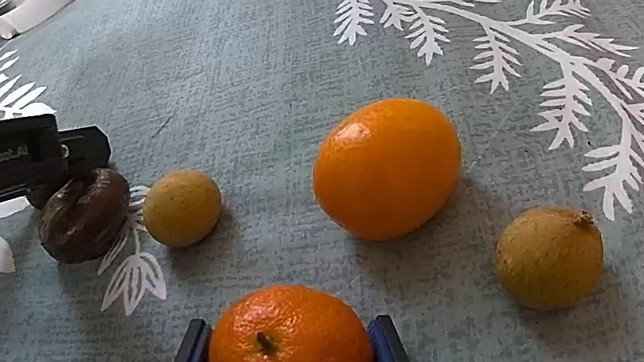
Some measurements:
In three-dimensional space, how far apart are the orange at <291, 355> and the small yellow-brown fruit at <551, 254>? ~6.4 centimeters
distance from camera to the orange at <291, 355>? ~9.7 centimeters
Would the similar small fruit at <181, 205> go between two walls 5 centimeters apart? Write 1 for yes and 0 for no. 1
